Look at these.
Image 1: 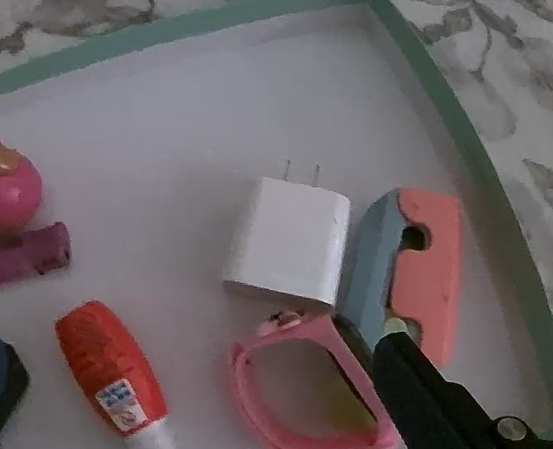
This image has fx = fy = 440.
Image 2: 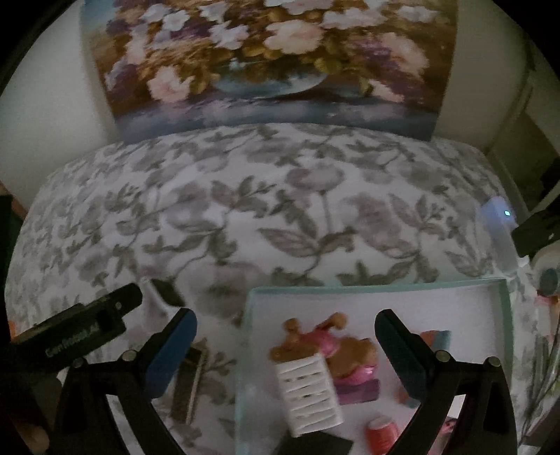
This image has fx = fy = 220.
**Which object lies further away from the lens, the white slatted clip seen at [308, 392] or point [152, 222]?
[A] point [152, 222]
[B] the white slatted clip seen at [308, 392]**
A

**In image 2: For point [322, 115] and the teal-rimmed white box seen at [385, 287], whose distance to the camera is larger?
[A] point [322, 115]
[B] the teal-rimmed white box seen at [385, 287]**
A

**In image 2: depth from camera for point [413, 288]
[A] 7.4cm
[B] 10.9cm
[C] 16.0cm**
C

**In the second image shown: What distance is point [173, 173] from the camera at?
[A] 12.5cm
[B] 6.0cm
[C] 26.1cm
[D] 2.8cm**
C

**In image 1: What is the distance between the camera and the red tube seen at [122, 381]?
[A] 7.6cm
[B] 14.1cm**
B

